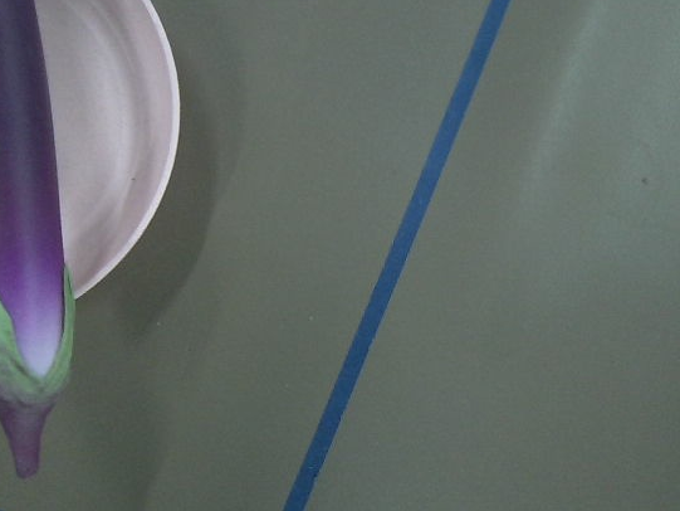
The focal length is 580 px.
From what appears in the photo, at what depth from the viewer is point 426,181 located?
1.026 ft

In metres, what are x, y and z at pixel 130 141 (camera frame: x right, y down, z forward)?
(-0.100, -0.054, 0.274)

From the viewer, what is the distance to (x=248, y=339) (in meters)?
0.292

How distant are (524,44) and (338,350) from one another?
0.196 meters

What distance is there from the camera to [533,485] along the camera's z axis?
325 mm

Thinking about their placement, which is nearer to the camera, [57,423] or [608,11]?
[57,423]

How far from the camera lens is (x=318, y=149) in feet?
0.984

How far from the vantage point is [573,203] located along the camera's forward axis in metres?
0.332

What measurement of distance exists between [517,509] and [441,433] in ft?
0.203

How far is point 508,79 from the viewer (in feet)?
1.061

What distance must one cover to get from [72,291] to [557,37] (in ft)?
0.932

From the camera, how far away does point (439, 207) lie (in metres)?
0.314

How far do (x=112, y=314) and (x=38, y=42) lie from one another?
0.408 ft

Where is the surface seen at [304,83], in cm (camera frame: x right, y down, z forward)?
(-1.8, -8.8, 29.8)

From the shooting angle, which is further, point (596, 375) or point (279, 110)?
point (596, 375)

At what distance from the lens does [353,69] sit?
0.997 feet

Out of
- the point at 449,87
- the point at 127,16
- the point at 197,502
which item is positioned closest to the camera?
the point at 127,16

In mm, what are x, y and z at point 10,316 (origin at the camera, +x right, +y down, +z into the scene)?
(-119, 22, 207)

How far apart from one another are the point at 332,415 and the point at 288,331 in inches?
1.95

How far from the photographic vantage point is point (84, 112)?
0.272 m

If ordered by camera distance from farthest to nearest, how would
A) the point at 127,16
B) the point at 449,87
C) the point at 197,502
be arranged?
1. the point at 449,87
2. the point at 197,502
3. the point at 127,16

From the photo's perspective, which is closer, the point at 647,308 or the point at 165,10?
the point at 165,10

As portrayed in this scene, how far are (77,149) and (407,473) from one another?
0.233 m
